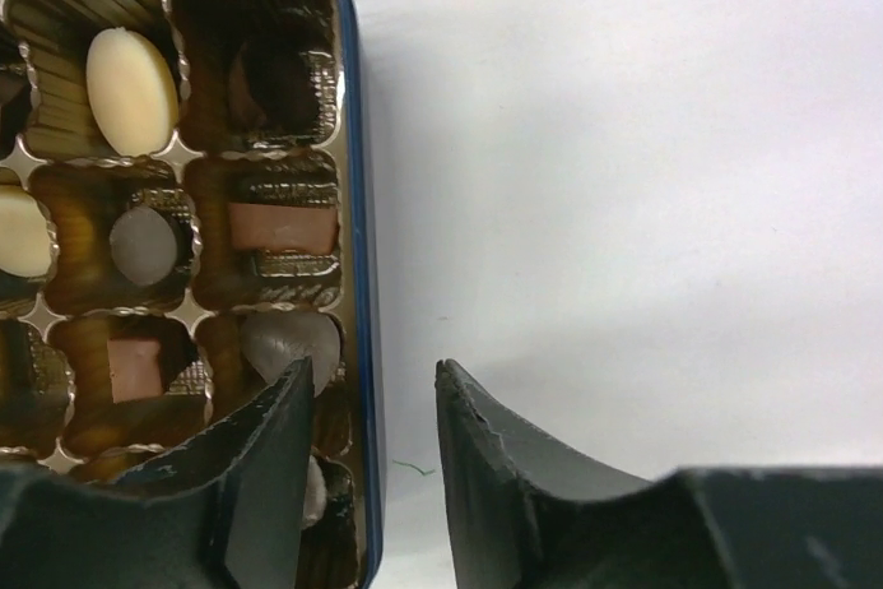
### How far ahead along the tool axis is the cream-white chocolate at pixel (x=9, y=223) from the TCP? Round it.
5cm in the pointing direction.

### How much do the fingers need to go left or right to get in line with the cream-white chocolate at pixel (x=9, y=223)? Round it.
Best guess: 12cm to the left.

